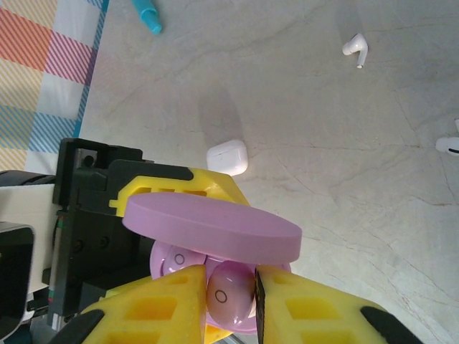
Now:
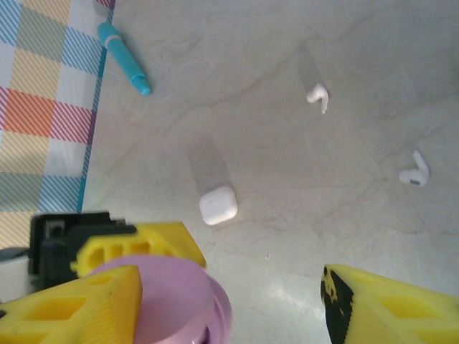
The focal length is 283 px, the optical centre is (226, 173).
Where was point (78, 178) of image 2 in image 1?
[72, 121]
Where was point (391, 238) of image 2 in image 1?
[415, 208]
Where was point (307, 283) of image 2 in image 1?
[314, 246]
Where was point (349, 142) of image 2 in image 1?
[383, 103]
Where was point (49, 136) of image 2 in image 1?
[43, 70]
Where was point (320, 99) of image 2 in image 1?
[358, 52]
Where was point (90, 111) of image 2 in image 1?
[89, 48]
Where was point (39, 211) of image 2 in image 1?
[30, 150]
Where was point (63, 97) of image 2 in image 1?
[61, 27]
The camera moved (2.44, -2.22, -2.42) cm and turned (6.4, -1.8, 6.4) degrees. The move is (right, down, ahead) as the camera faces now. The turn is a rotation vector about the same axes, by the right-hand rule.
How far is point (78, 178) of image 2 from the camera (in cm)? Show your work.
In image 1: (72, 121)
Lens distortion: small
With the camera's turn undone = (72, 121) rotated by (-6.4, 1.8, -6.4) degrees = (82, 170)
Disparity in y = 170 - 178 = -8 px, too small to triangulate
Depth: about 71.5 cm
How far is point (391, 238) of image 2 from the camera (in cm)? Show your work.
In image 1: (415, 208)
Lens distortion: small
With the camera's turn undone = (415, 208) rotated by (-6.4, 1.8, -6.4) degrees = (436, 219)
Disparity in x = 436 - 391 = 45 px
Pixels from centre = 436 - 226 = 210 px
Depth = (focal length * move right - pixels from centre * move ahead) / disparity = (283 * 2.44 - 210 * (-2.42)) / 45 = (690.52 - (-508.2)) / 45 = 1198.72 / 45 = 26.6 cm
